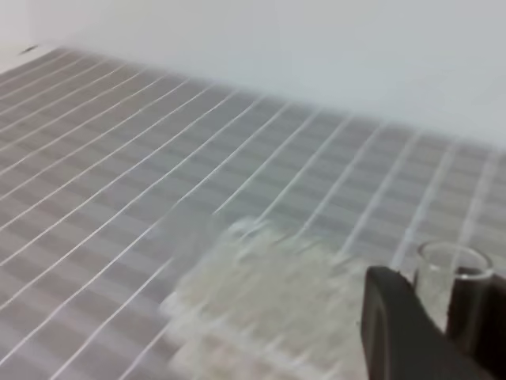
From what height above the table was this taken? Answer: 317 mm.
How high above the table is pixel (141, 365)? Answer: 0 mm.
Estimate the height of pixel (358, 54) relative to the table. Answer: 86 mm.
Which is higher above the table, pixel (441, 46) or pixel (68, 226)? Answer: Pixel (441, 46).
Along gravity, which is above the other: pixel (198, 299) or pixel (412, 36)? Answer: Pixel (412, 36).
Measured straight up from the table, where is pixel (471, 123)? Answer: 20 mm.
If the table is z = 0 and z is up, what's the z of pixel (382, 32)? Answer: 118 mm.
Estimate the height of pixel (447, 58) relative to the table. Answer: 99 mm.
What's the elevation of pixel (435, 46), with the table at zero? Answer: 111 mm.
